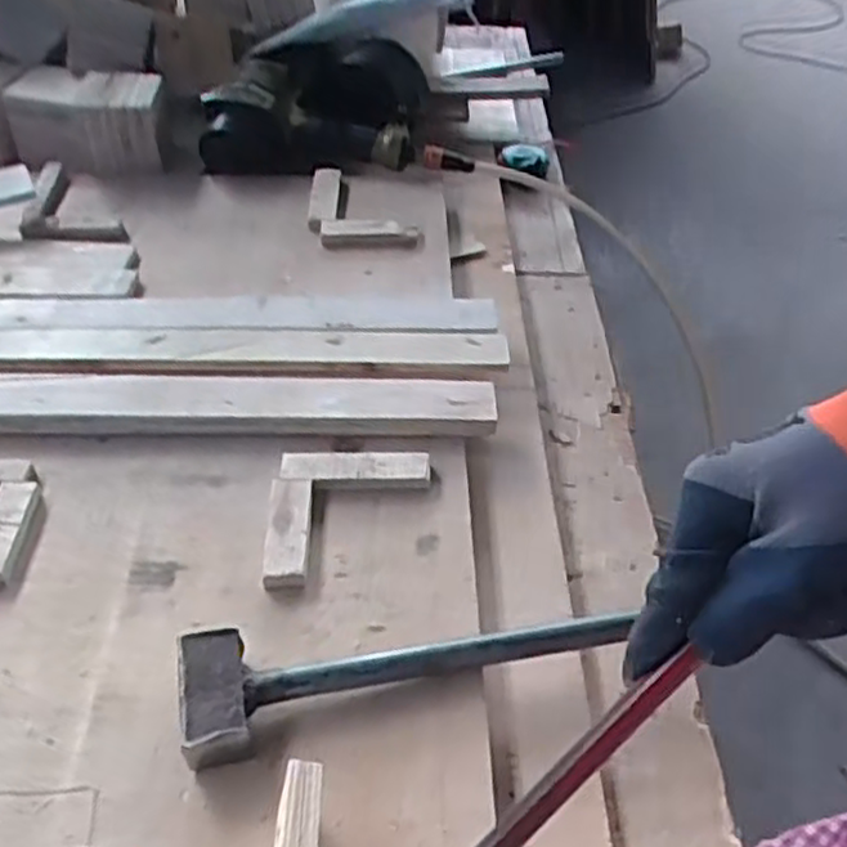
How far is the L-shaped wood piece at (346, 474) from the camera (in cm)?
68.7
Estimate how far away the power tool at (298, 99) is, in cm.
107.5
